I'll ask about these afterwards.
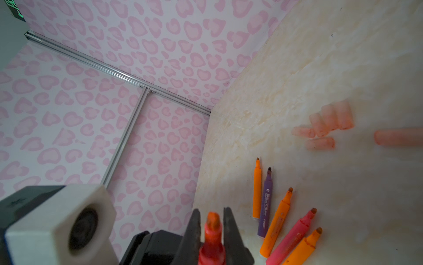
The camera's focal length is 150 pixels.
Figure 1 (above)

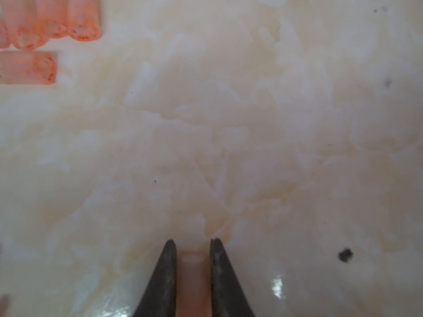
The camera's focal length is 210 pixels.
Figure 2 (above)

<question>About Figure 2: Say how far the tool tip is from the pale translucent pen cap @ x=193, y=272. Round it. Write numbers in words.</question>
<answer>one centimetre</answer>
